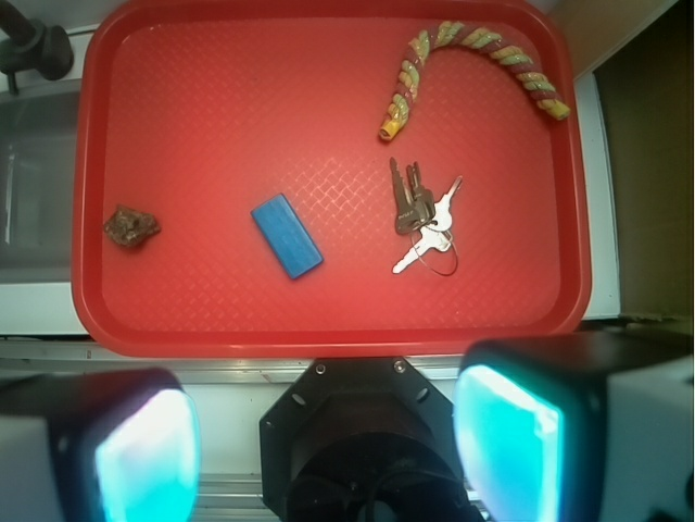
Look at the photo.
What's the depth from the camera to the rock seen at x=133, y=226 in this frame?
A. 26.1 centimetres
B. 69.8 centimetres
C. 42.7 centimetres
A. 26.1 centimetres
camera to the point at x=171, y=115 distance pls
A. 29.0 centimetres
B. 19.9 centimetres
A. 29.0 centimetres
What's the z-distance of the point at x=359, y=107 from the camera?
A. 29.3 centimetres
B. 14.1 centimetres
A. 29.3 centimetres
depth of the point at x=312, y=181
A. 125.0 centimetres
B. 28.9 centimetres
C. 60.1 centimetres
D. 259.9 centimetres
B. 28.9 centimetres
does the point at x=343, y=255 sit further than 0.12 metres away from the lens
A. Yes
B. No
A. Yes
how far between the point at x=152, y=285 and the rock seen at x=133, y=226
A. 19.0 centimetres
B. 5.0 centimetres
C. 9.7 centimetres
B. 5.0 centimetres
